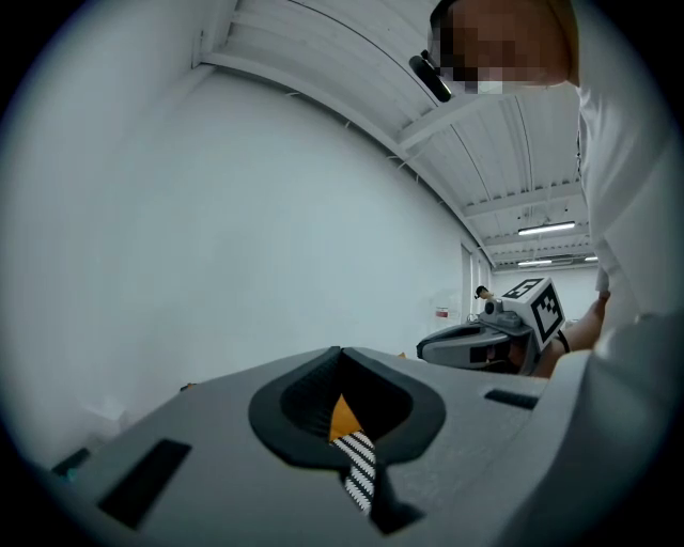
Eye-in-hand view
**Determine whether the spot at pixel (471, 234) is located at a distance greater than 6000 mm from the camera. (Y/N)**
N

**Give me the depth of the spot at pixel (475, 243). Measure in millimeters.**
The spot at pixel (475, 243) sits about 3814 mm away.

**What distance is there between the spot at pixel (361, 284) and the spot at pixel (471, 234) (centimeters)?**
approx 417.1 cm

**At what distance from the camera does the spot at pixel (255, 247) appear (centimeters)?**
Somewhere near 82.1 cm.

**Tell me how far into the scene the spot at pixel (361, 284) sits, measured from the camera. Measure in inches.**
The depth is 49.0 in.

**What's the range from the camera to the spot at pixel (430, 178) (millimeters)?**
It's 1884 mm away.

